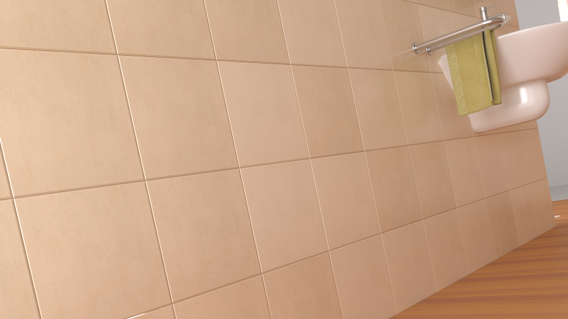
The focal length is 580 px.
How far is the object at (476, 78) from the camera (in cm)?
216.1
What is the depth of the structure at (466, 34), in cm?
211.3
